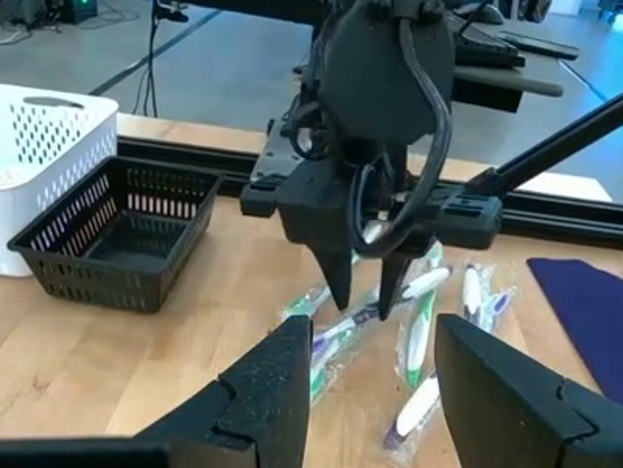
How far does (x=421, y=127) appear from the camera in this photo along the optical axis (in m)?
0.235

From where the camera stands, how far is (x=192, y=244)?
41.9cm

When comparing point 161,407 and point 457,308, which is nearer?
point 161,407

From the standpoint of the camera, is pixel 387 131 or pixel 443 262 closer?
pixel 387 131

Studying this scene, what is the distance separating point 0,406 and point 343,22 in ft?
0.951

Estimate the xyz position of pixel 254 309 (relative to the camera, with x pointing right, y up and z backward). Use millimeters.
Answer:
(-44, -59, -391)

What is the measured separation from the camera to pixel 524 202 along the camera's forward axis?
0.546m

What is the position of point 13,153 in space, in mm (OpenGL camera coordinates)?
(-308, 83, -526)

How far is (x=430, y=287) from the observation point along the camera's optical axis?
42.0 centimetres

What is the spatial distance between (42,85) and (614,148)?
3.439 metres

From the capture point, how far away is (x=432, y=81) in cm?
22.9

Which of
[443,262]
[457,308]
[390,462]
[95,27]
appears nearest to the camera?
[390,462]

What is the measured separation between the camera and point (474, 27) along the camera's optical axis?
2.986 feet

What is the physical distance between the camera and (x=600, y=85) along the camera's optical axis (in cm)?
358.0

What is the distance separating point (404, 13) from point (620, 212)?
44.6cm

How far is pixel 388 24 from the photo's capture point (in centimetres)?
22.2

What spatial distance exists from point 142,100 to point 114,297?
2.815 m

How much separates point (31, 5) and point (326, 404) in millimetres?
4661

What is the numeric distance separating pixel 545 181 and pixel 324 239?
0.453 metres

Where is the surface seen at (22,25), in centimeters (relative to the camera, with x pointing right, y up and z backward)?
(-222.1, 159.9, -392.9)

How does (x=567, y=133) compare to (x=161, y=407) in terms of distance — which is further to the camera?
(x=567, y=133)

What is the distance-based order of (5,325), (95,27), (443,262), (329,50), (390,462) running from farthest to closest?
(95,27), (443,262), (5,325), (390,462), (329,50)

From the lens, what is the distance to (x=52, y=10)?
13.555 ft
